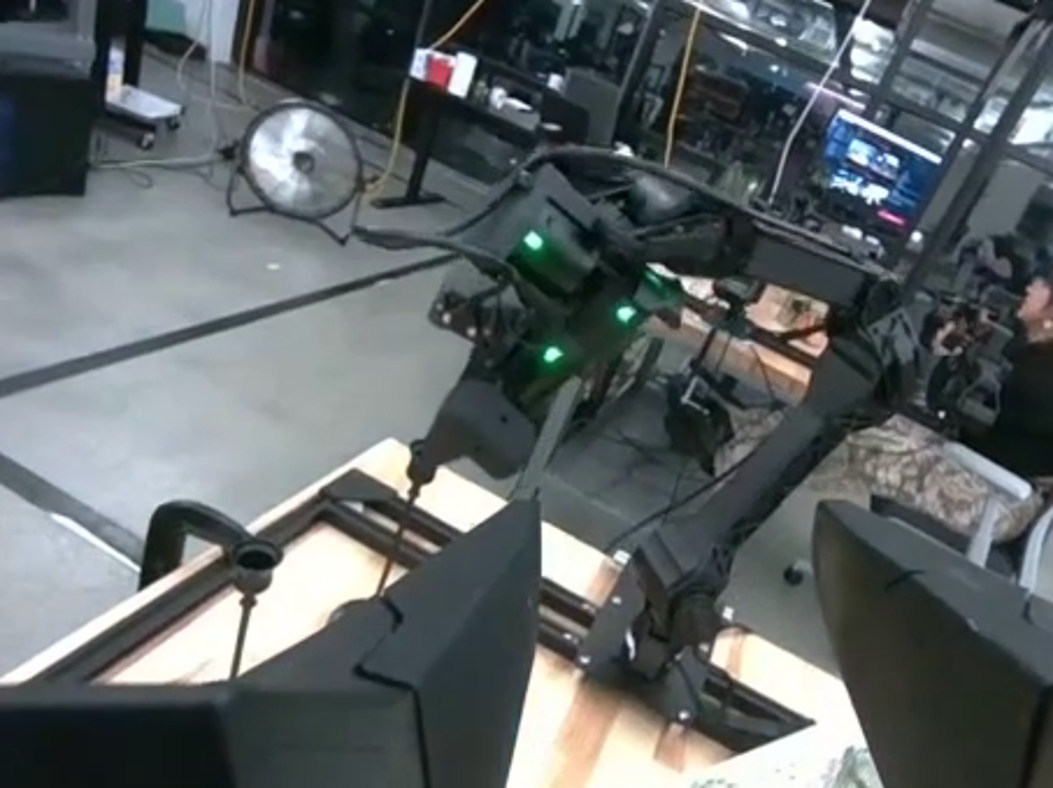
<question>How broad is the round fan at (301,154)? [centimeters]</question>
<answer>about 56.3 centimeters</answer>
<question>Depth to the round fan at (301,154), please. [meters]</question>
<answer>about 3.752 meters</answer>
